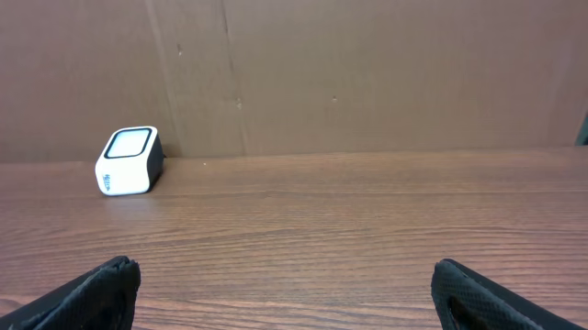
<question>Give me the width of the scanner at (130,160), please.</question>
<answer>~4.6 inches</answer>
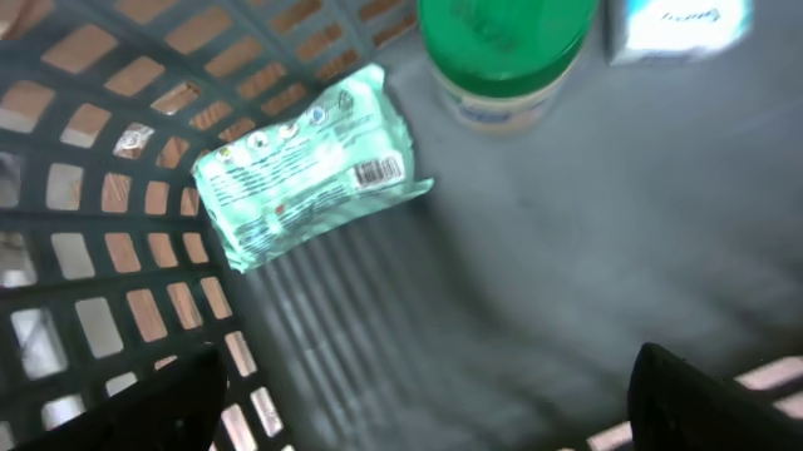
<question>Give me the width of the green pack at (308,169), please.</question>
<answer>~2.5 inches</answer>
